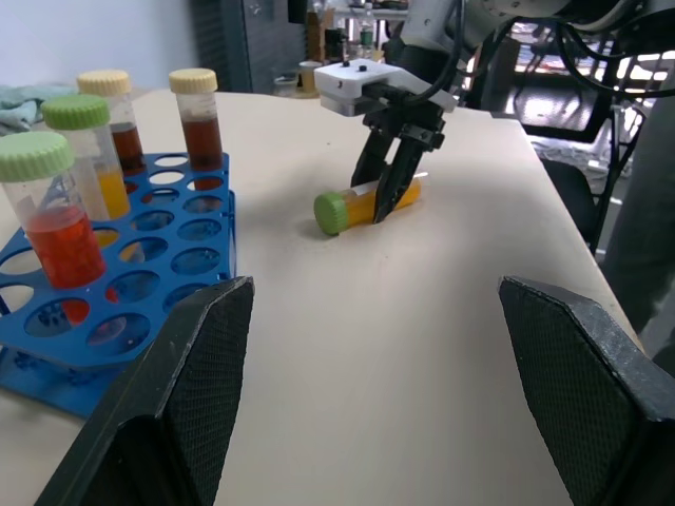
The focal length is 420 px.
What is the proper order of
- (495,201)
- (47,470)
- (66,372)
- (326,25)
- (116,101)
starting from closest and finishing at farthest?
(47,470)
(66,372)
(116,101)
(495,201)
(326,25)

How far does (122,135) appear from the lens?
1.022ft

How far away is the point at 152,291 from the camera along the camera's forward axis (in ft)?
0.743

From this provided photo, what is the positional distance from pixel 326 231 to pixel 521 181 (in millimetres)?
238

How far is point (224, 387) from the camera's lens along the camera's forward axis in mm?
79

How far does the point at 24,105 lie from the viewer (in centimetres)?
55.8

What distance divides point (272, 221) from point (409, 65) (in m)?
0.167

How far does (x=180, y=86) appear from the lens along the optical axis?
302 mm

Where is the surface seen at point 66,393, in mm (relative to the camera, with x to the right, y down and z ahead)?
(-135, 70, 207)

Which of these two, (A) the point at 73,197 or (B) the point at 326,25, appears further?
(B) the point at 326,25

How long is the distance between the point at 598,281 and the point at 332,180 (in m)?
0.254

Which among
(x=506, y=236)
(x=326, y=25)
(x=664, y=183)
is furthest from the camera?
(x=326, y=25)

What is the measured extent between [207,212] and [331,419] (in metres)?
0.180

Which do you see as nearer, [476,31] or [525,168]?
[476,31]

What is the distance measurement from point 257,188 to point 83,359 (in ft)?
0.859

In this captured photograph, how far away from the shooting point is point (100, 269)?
22.4 centimetres

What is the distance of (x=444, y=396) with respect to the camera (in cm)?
21.4

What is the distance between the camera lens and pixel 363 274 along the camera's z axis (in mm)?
302

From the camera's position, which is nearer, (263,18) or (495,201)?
(495,201)

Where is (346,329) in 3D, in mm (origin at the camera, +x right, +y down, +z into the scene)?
(7, 46, 256)

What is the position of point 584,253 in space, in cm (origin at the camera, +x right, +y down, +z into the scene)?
(20.5, -0.2, 33.6)

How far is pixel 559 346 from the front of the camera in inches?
2.93

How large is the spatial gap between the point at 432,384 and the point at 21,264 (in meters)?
0.259
